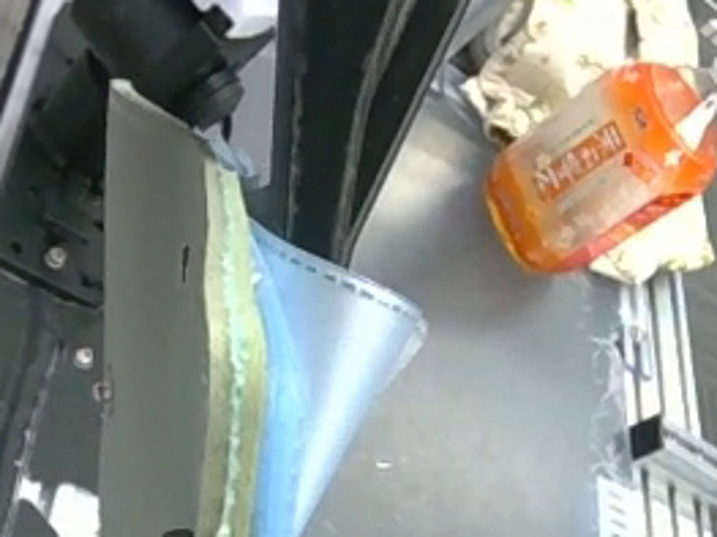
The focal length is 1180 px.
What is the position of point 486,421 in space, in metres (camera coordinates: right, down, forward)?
(0.082, 0.101, 0.777)

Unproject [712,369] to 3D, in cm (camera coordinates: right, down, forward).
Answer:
(88.4, 26.2, 305.9)

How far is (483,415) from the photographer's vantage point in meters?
0.779

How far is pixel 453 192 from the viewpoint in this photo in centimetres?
88.8

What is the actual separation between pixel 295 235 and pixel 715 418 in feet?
9.751

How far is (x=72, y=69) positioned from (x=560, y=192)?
377 mm

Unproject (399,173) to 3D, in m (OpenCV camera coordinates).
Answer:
(0.026, -0.065, 0.854)

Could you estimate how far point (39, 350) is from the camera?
570 mm

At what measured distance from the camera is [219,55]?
1.804 ft

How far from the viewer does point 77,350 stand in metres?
0.584

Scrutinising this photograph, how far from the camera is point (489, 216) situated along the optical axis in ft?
2.957

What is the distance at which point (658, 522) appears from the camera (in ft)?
2.806

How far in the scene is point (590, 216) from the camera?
2.802 ft

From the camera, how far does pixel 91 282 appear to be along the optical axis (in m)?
0.605
